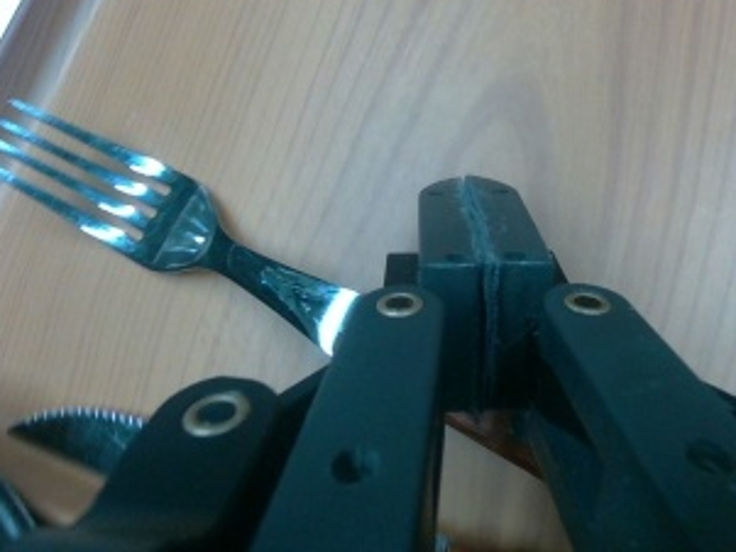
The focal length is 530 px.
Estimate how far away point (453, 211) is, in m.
0.095
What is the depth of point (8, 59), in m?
0.148
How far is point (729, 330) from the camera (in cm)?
9.5
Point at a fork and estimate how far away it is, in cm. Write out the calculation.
Location: (143, 206)
Edge pixels: (144, 267), (195, 180)
Span in pixels = sqrt((195 - 144)^2 + (267 - 180)^2) = 101 px
Real span ≈ 2.4 cm
Depth = focal length * real span / span in pixels = 530 * 2.4 / 101 = 12.6 cm
